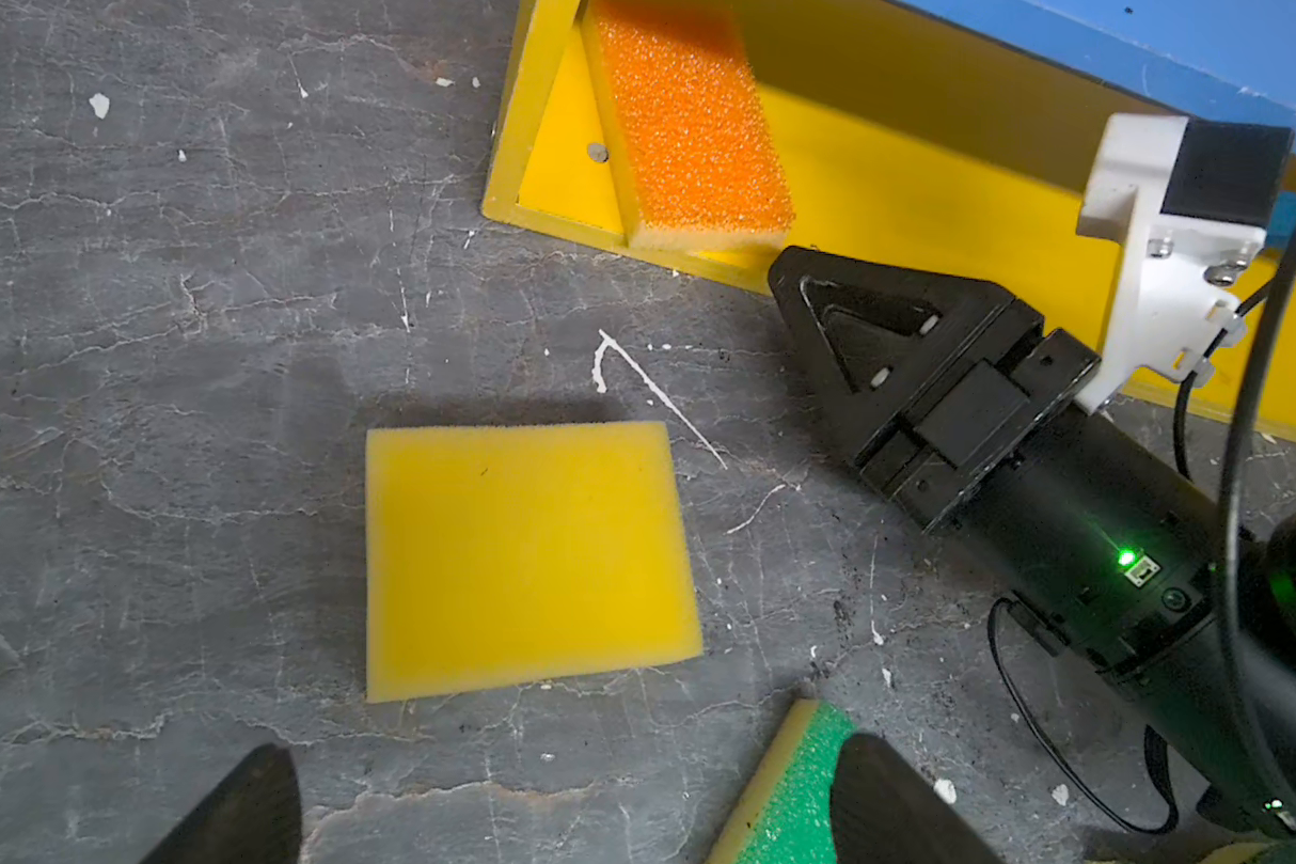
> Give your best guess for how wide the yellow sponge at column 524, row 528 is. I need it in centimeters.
9.7 centimeters.
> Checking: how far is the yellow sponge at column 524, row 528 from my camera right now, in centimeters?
21.4 centimeters.
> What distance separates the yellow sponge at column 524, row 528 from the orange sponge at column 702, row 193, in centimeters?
14.8 centimeters.
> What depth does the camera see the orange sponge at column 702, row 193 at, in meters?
0.286 meters.
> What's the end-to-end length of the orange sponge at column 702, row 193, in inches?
4.4 inches.
